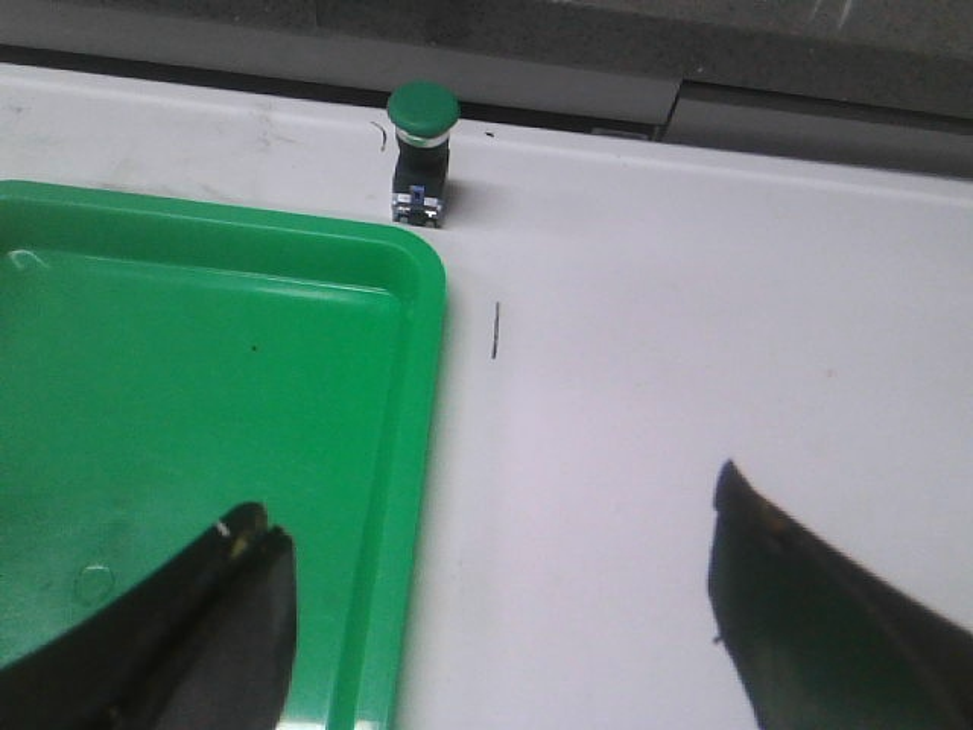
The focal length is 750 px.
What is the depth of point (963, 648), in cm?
7.1
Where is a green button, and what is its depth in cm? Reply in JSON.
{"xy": [423, 107], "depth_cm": 39.2}
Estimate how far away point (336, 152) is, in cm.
47.2
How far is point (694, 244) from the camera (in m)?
0.462
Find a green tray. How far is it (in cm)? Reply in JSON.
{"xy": [204, 358], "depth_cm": 37.9}
